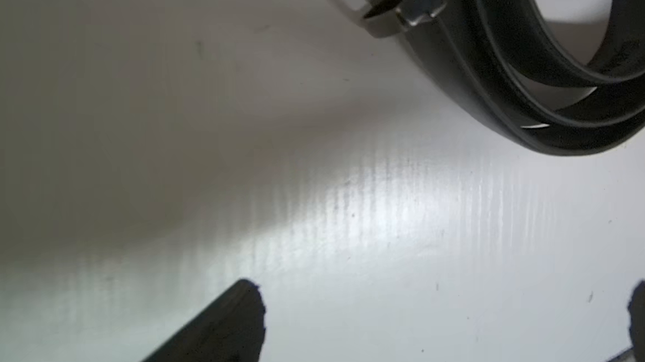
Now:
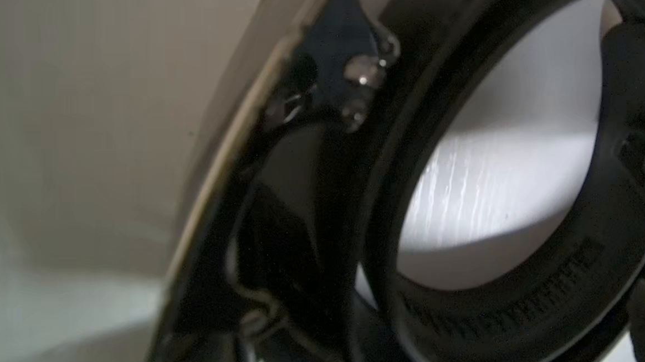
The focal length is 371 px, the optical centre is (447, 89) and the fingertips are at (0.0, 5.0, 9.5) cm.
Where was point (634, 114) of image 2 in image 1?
out of view
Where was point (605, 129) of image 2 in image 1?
out of view
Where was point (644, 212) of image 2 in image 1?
out of view
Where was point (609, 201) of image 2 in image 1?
[635, 5]
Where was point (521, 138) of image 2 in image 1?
out of view
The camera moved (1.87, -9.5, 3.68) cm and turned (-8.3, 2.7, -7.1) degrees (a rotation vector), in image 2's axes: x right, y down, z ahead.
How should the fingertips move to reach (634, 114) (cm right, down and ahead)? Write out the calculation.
Same point in image 1: out of view, so can't triangulate
Depth ≈ 14.4 cm
Right of the camera = (x - centre x) × depth / focal length = (634 - 447) × 14.4 / 371 = 7.3 cm
Down from the camera = (y - centre y) × depth / focal length = (114 - 89) × 14.4 / 371 = 1.0 cm
From the fingertips = (right, down, depth) - fingertips = (7.3, 1.0, 14.4) - (0.0, 5.0, 9.5) = (7.3, -4.0, 4.9) cm
Would closing now pinch that exact spot? no
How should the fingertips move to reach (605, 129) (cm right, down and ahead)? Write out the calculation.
Same point in image 1: out of view, so can't triangulate
Depth ≈ 15.3 cm
Right of the camera = (x - centre x) × depth / focal length = (605 - 447) × 15.3 / 371 = 6.5 cm
Down from the camera = (y - centre y) × depth / focal length = (129 - 89) × 15.3 / 371 = 1.6 cm
From the fingertips = (right, down, depth) - fingertips = (6.5, 1.6, 15.3) - (0.0, 5.0, 9.5) = (6.5, -3.4, 5.8) cm
Would closing now pinch that exact spot? no
